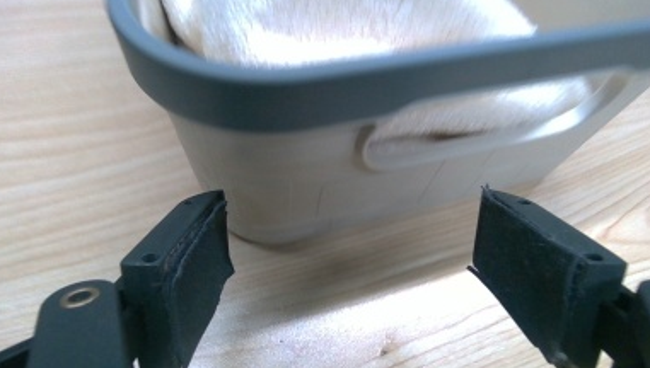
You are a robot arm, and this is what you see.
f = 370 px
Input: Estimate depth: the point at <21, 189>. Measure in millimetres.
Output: It's roughly 151 mm from the lens.
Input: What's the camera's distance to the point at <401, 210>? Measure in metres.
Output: Roughly 0.159 m from the viewpoint.
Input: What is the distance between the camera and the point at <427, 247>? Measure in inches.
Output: 6.2 in from the camera.
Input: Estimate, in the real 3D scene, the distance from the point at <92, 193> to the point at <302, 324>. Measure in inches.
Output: Close to 4.1 in.
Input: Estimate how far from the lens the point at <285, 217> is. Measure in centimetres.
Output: 13.0 cm or so.
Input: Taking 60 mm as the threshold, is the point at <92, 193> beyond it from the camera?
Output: yes
